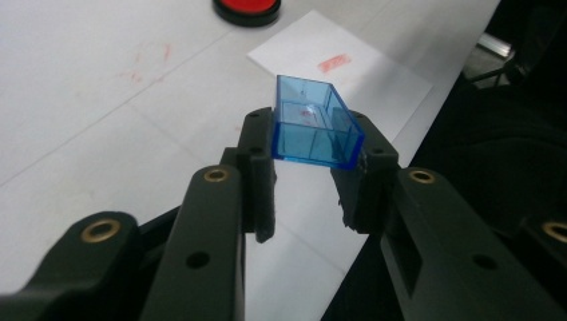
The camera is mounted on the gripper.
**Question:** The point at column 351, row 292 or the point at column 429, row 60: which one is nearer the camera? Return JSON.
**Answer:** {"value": "point at column 351, row 292"}

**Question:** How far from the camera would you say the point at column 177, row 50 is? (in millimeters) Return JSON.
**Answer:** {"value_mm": 252}

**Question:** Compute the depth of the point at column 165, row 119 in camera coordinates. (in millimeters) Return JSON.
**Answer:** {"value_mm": 216}

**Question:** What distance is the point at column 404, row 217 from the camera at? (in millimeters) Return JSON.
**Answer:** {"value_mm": 73}

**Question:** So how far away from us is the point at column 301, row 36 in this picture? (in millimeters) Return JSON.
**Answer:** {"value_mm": 285}

